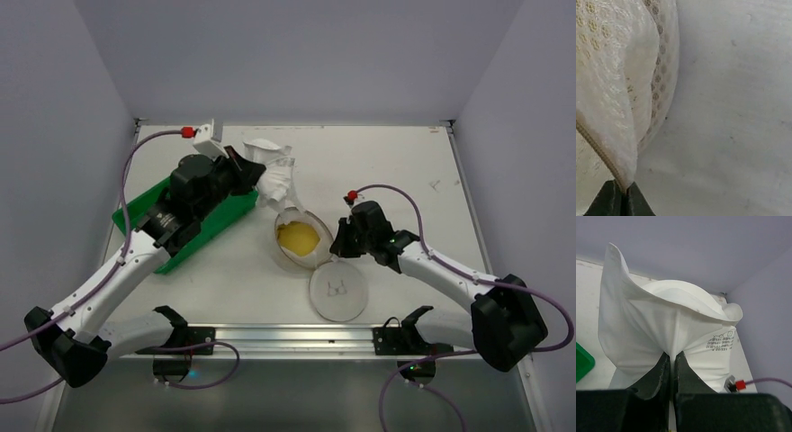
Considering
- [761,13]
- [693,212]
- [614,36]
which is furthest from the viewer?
[693,212]

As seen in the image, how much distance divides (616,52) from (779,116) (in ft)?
0.298

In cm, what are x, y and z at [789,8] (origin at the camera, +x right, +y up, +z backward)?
(4.4, 4.2, -18.0)

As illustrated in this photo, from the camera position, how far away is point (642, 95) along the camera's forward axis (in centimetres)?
14.4

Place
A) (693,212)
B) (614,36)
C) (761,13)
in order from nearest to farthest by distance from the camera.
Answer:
(614,36), (761,13), (693,212)

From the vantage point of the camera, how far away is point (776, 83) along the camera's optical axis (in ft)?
0.611

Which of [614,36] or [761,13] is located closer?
[614,36]

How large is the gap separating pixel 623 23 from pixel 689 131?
0.272ft

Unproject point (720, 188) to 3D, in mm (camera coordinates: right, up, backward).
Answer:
(18, -40, -201)

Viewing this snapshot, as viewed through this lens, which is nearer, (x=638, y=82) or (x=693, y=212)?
(x=638, y=82)

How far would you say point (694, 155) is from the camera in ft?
0.664

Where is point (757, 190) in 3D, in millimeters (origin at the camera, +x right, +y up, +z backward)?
(35, -40, -196)

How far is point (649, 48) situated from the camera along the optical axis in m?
0.143

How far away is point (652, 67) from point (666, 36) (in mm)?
27

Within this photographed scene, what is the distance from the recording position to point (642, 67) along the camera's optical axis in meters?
0.141

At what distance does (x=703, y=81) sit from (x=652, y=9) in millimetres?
49

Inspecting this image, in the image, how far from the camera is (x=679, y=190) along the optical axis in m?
0.207

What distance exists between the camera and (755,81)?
0.189 m

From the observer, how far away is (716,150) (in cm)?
19.9

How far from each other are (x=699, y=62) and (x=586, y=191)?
3.29 inches

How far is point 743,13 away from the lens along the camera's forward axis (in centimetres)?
18.6
